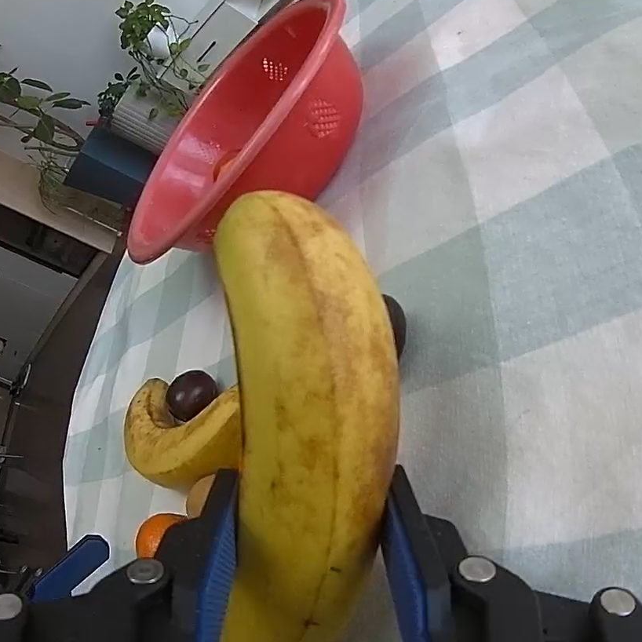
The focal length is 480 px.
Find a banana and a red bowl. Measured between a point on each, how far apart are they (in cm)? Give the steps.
Banana: at (315, 356), depth ≈ 8.8 cm
Red bowl: at (276, 115), depth ≈ 17.4 cm
Gap across the image ≈ 9.7 cm
Depth gap = 17.4 - 8.8 = 8.6 cm
Distance = √(gap across the image² + depth gap²) = √(9.7² + 8.6²) = 13.0 cm
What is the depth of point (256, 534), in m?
0.098
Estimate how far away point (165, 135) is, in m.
2.161
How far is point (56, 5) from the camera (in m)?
1.670
